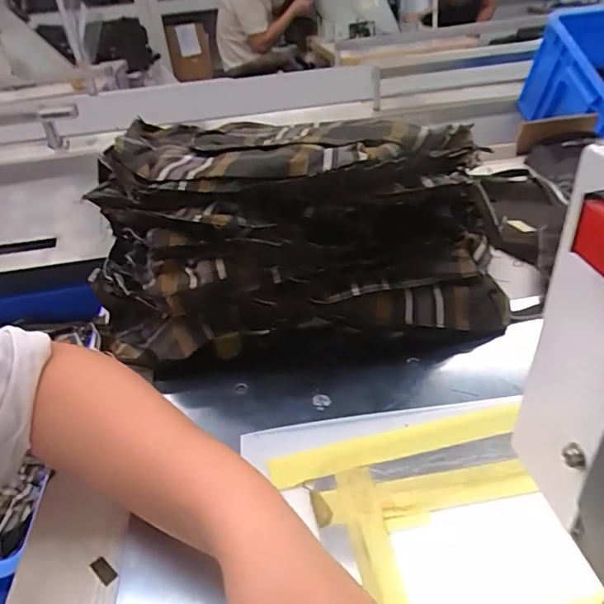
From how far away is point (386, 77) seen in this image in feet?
3.776

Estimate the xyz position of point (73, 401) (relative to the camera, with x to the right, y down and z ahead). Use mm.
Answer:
(-141, 62, 310)

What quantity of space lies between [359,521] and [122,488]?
0.474 ft

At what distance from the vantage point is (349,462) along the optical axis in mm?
346

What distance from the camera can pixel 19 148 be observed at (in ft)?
3.589

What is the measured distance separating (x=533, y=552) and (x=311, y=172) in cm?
28.4

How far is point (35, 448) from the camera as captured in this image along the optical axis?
0.321 metres

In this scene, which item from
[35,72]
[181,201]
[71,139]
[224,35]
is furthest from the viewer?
[224,35]

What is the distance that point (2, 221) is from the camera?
101.6 cm

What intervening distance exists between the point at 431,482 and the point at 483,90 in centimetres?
113.9

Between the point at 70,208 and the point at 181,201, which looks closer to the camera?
the point at 181,201

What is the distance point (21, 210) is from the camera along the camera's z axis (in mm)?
1026

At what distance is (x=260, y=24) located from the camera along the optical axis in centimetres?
225.0

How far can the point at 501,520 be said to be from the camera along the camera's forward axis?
1.008 feet

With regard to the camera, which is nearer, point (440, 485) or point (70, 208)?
point (440, 485)

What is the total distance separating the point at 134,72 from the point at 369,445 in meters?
2.715

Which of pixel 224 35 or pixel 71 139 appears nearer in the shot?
pixel 71 139

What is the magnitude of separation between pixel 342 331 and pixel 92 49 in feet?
6.749

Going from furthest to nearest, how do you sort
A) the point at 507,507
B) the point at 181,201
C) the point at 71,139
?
the point at 71,139 → the point at 181,201 → the point at 507,507

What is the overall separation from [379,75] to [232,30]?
5.484ft

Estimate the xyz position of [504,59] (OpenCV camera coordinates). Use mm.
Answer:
(471, -564, 1165)

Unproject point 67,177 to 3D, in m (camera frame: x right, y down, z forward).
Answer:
(-0.512, -0.271, 1.092)

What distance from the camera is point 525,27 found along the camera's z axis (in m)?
1.838
